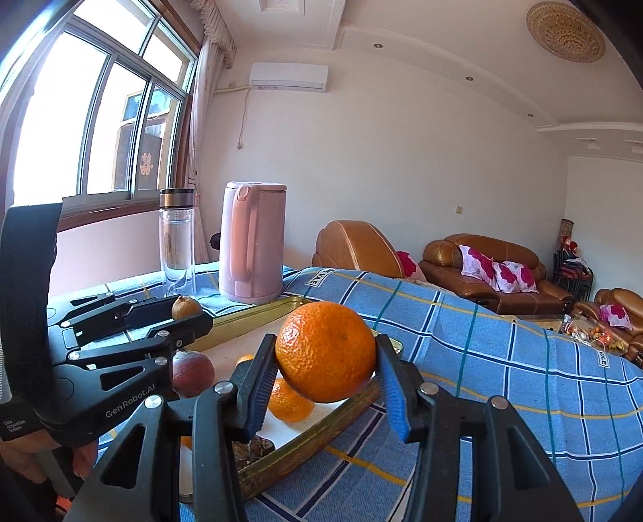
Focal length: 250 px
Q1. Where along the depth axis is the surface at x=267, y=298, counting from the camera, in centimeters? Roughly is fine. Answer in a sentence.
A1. The surface at x=267, y=298 is at a depth of 48 cm.

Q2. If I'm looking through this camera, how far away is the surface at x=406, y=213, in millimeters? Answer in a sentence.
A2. Looking through the camera, the surface at x=406, y=213 is about 2538 mm away.

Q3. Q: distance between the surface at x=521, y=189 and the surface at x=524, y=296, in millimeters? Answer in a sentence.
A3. The vector from the surface at x=521, y=189 to the surface at x=524, y=296 has a length of 1697 mm.

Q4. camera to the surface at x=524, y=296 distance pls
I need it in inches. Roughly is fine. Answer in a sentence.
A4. The camera is separated from the surface at x=524, y=296 by 76 in.

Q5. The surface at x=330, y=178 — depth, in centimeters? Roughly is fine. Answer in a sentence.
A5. From the lens, the surface at x=330, y=178 is about 238 cm away.

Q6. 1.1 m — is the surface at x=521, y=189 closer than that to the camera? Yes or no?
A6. No.

